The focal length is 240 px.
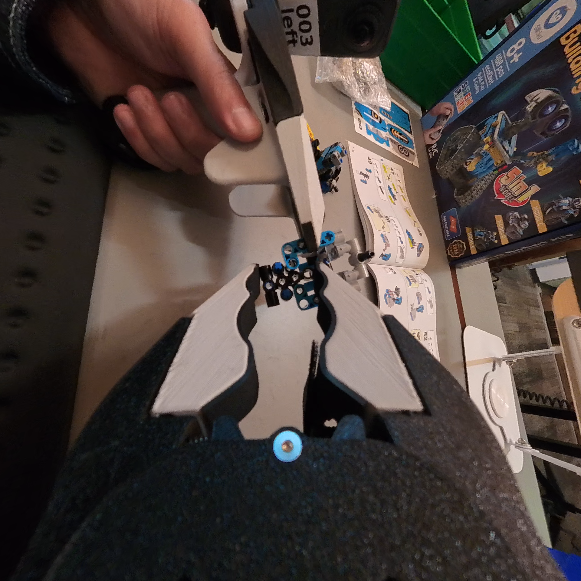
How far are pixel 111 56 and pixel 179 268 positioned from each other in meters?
0.13

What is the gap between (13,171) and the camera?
138 millimetres

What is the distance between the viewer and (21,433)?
121 mm

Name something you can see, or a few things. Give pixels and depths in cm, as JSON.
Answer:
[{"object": "sticker sheet", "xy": [383, 132], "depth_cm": 41.4}, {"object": "small blue sub-assembly", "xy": [330, 163], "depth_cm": 26.7}, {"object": "assembly", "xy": [292, 283], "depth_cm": 14.0}, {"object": "plastic bag", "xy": [352, 75], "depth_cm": 33.6}, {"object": "booklet", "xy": [393, 226], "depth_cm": 33.8}]

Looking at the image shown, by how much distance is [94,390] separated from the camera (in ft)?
0.50

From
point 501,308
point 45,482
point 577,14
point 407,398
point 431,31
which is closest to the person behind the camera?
point 407,398

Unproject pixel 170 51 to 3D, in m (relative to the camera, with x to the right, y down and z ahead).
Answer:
(-0.064, -0.127, 0.129)

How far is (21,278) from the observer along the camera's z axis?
131mm

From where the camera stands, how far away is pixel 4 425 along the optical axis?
11.8 cm

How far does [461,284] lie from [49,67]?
0.56 m

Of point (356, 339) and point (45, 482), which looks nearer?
point (356, 339)

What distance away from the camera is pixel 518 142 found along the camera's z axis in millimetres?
356

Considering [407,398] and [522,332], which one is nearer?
[407,398]

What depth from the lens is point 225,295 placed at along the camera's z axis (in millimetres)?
105

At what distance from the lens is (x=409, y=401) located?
0.211ft

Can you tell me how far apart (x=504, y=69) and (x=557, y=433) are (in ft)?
10.71

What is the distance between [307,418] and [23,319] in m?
0.21

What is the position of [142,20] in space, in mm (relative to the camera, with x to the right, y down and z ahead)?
(-74, -136, 123)
